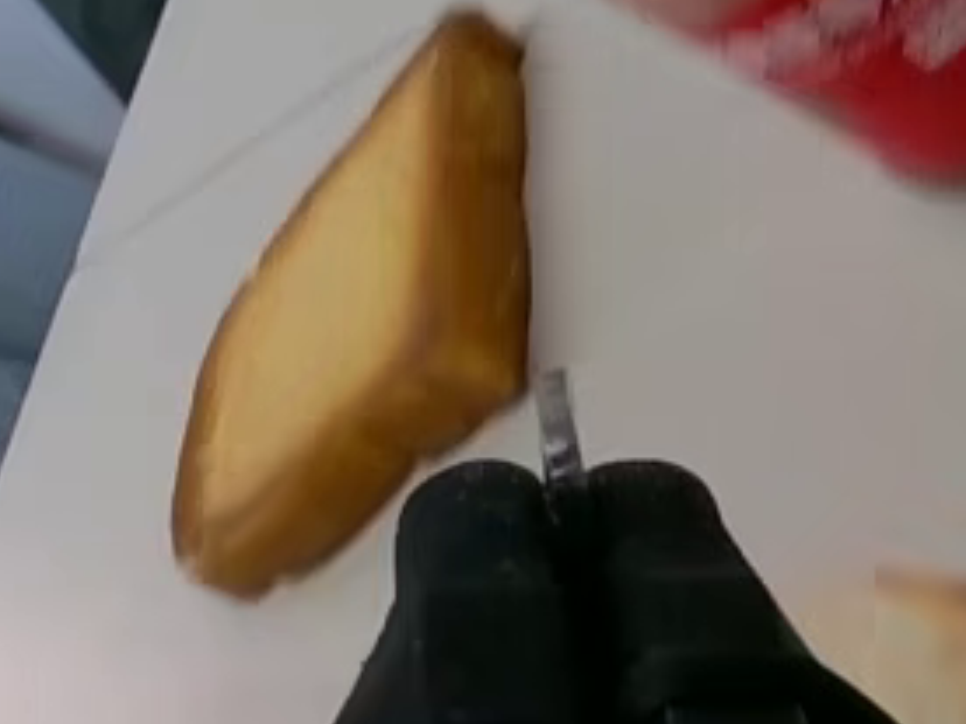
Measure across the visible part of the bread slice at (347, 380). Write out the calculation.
Real size ≈ 12.9 cm
Edge pixels: (201, 576), (524, 145)
Apparent size = √((524 − 201)² + (576 − 145)²) = 539 px
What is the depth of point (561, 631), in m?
0.07
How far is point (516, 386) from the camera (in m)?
0.27
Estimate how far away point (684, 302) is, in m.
0.24
